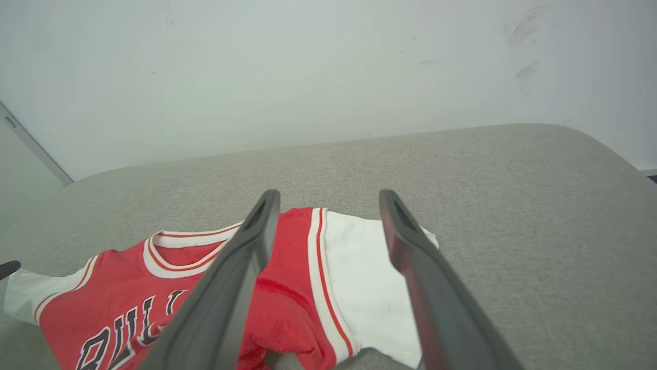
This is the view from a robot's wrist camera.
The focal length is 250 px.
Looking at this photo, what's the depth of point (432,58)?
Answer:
52.8 cm
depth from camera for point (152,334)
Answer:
18.2 cm
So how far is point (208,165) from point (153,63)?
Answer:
34.6 cm
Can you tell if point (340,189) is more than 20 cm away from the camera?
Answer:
Yes
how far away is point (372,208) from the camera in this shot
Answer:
29.7 cm
